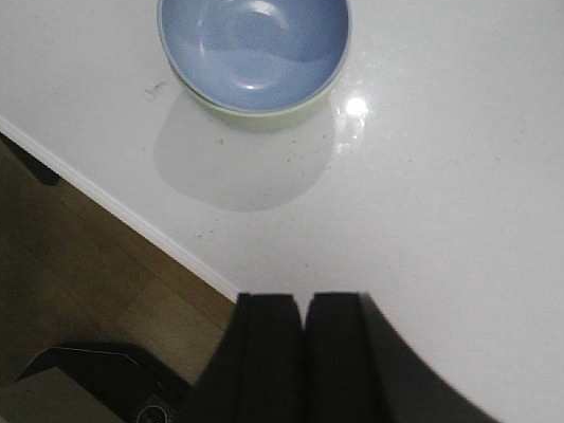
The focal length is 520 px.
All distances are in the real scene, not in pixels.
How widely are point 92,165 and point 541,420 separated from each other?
0.360 metres

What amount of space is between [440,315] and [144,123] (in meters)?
0.267

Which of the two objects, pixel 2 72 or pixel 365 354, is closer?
pixel 365 354

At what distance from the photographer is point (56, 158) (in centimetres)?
40.8

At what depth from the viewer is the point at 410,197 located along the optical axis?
392mm

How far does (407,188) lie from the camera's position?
394 mm

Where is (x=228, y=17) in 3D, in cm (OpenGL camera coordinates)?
(-4.2, 15.0, -40.0)

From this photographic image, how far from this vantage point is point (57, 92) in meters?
0.427

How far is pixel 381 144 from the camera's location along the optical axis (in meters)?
0.408

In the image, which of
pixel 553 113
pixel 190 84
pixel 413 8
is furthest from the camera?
pixel 413 8

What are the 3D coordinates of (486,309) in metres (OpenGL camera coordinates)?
(0.141, -0.068, -0.362)

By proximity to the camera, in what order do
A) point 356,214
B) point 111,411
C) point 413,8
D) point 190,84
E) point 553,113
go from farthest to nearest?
point 111,411 > point 413,8 > point 553,113 > point 356,214 > point 190,84

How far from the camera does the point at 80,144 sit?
41.1 cm

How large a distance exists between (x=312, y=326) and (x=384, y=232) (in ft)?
0.954

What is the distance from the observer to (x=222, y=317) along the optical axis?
44.43 inches

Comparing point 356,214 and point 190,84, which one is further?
point 356,214

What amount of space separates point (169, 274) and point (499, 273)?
0.895m

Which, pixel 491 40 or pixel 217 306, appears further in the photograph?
pixel 217 306

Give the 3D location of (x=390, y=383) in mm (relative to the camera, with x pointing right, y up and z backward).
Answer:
(17, -26, -81)

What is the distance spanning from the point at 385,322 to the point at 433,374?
0.054 ft

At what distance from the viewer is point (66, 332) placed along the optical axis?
1.124 meters

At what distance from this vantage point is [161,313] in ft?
3.723

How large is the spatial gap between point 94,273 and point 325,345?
1.158 meters
